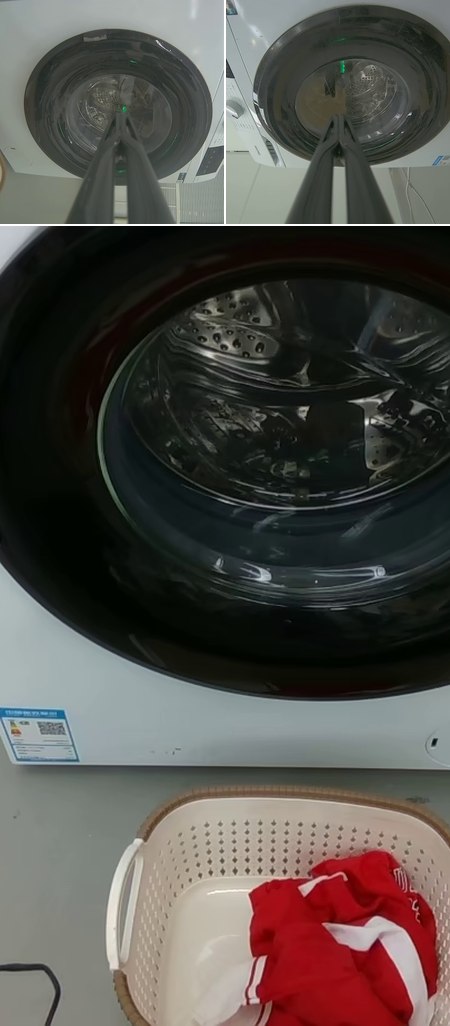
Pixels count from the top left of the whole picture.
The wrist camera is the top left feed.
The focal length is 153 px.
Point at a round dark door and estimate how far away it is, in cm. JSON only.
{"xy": [49, 102], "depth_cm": 40.3}
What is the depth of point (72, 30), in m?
0.33
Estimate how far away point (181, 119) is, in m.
0.41
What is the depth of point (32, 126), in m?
0.43
